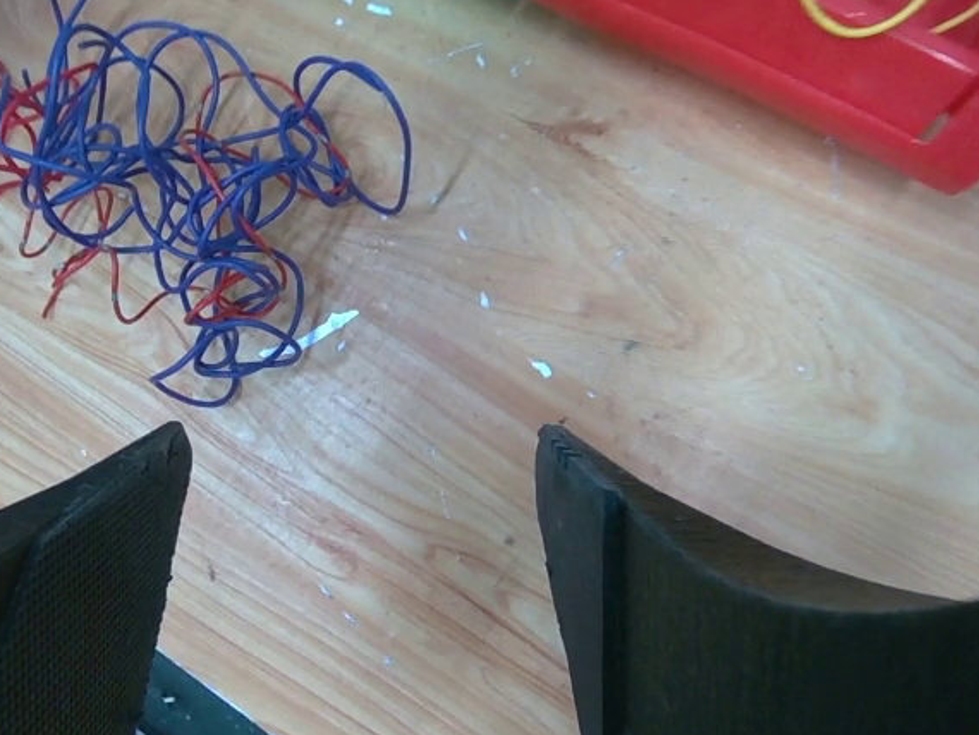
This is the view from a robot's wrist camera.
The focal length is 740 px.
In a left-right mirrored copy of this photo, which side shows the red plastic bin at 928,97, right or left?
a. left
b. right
a.
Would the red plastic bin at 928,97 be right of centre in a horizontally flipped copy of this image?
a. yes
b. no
b.
